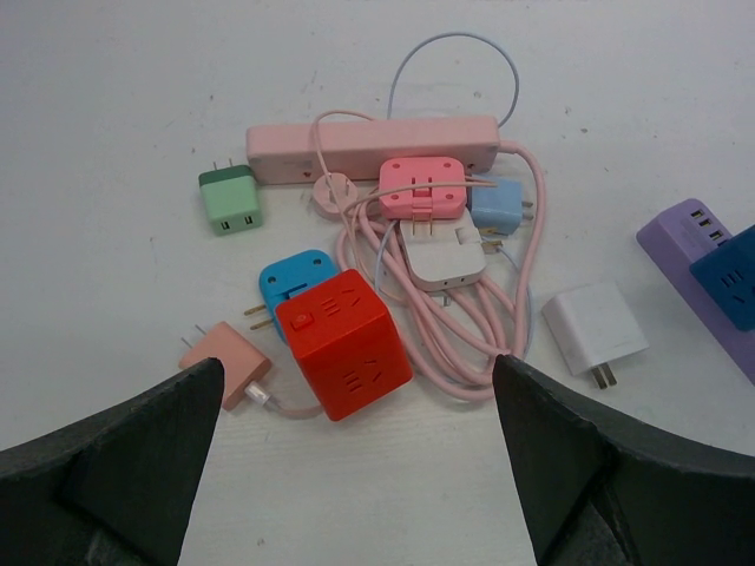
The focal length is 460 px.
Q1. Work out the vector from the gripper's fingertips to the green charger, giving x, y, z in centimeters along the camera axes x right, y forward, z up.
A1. [-10.9, 19.9, 8.9]

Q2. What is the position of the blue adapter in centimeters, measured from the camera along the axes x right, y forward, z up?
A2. [-6.7, 33.6, 0.9]

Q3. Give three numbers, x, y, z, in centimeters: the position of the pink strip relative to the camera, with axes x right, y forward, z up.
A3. [-1.5, 35.4, 11.2]

